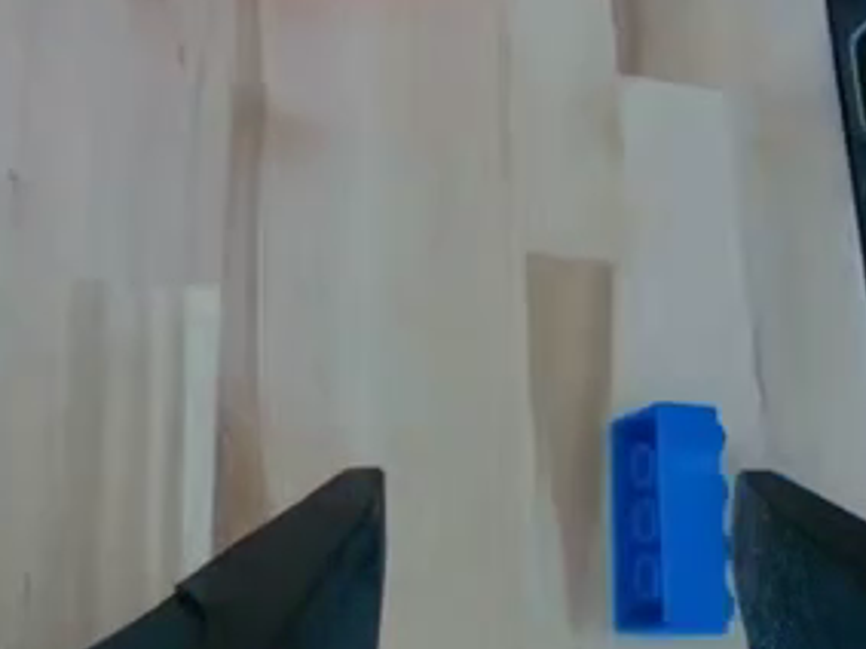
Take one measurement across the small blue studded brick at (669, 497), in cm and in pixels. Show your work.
True size ≈ 6.5 cm
Edge pixels: (667, 402), (673, 634)
Apparent size = √((673 - 667)² + (634 - 402)²) = 232 px
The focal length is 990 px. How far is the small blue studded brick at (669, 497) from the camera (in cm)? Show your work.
Distance from the camera = focal length · true size / apparent size = 990 · 6.5 / 232 = 27.7 cm
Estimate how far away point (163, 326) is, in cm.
27.8
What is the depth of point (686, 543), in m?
0.278
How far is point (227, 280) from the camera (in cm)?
28.7
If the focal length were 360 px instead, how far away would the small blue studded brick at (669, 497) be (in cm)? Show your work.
Distance from the camera = focal length · true size / apparent size = 360 · 6.5 / 232 = 10.1 cm
